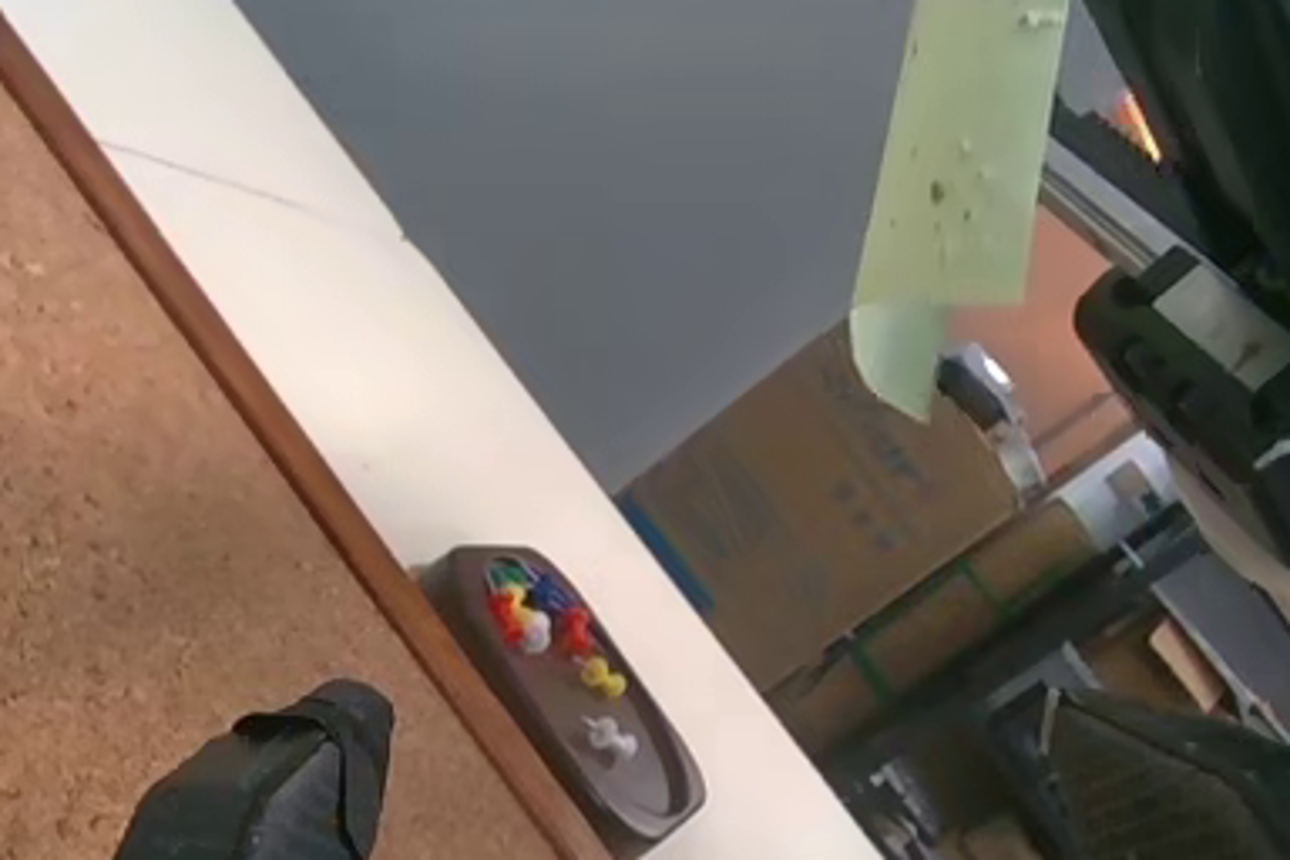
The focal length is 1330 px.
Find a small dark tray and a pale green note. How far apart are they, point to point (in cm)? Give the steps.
Small dark tray: pixel (572, 697), depth ≈ 34.2 cm
Pale green note: pixel (972, 41), depth ≈ 10.5 cm
Difference in the image plane ≈ 7.6 cm
Depth difference = 34.2 - 10.5 = 23.7 cm
Distance = √(difference in the image plane² + depth difference²) = √(7.6² + 23.7²) = 24.9 cm
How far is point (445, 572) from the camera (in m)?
0.328
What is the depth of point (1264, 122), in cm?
10.7
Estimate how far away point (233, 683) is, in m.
0.209
